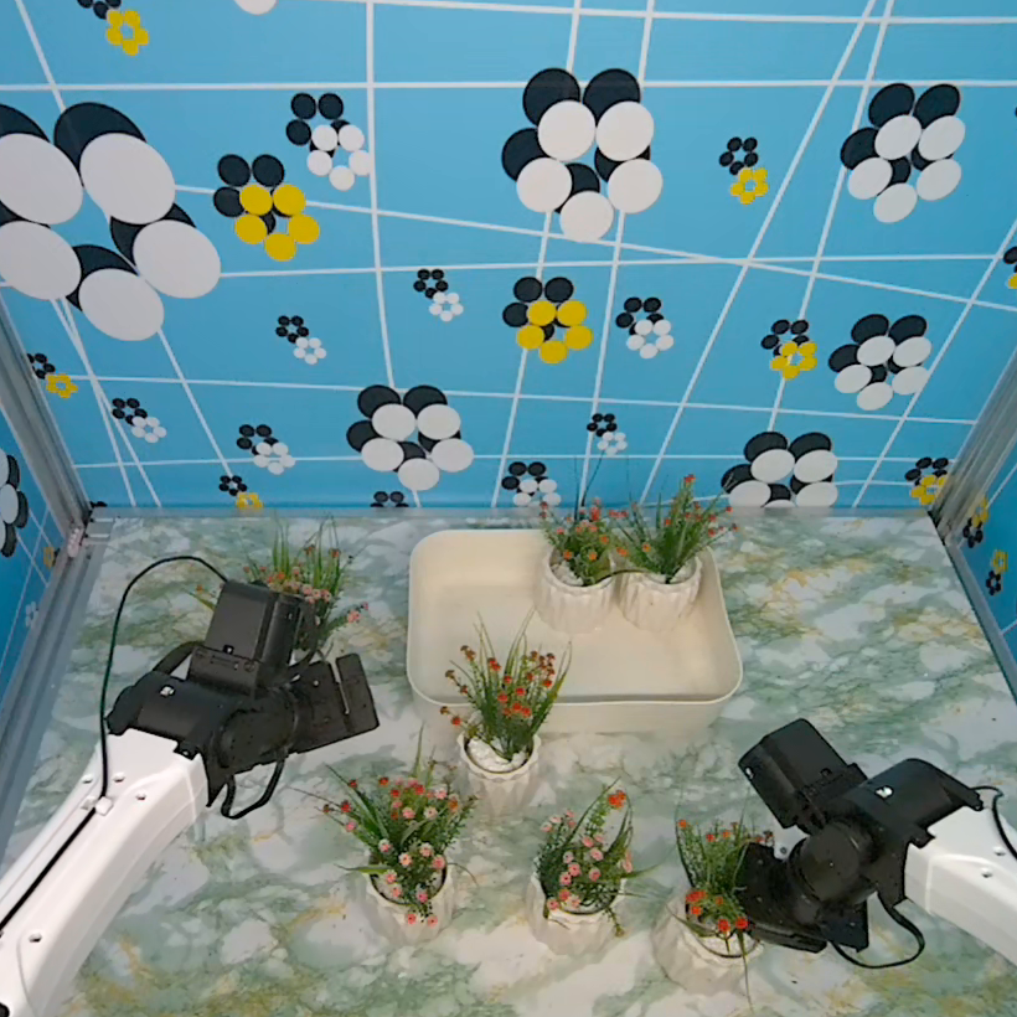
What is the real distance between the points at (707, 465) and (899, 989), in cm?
66.1
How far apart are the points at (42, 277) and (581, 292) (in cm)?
59.2
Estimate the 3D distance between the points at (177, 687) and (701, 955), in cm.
50.6
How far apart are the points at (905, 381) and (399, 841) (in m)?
0.82
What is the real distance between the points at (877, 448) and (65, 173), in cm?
100.4
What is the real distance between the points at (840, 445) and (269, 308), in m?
0.74
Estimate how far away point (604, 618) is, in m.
1.10
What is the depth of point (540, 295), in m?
1.03
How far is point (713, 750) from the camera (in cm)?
100.0
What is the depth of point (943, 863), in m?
0.54
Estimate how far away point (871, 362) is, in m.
1.09
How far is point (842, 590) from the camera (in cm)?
114.6
